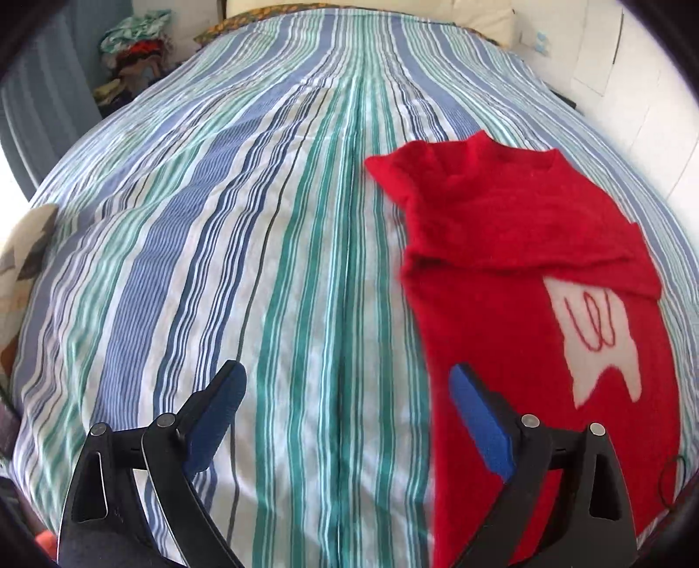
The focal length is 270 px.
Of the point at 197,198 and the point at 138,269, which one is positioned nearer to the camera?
the point at 138,269

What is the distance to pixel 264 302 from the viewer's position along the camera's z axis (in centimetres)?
16.2

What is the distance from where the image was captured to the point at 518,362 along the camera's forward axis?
0.142m

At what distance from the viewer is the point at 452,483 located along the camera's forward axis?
10.5 cm

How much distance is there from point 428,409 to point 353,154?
0.240 metres

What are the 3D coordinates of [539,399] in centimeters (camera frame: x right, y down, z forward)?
(12.3, 6.9, 12.8)

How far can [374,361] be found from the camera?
145 mm

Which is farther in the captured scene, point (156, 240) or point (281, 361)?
point (156, 240)

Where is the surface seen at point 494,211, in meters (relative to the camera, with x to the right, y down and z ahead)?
(0.132, -0.070, 0.207)

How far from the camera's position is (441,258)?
0.171m

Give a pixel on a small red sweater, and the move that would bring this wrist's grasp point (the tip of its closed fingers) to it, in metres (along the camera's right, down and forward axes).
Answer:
[515, 271], offset (0.128, -0.049, 0.044)

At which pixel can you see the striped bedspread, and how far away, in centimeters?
(262, 244), 18.5 centimeters

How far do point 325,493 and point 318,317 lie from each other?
0.101m

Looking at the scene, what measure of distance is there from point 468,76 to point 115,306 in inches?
39.70

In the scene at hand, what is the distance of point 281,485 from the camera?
0.379 feet

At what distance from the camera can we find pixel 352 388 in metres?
0.138

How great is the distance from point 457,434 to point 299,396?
0.088m

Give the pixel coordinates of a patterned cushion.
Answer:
[22, 262]

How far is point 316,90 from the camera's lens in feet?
1.235

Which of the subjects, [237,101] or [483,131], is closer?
[483,131]
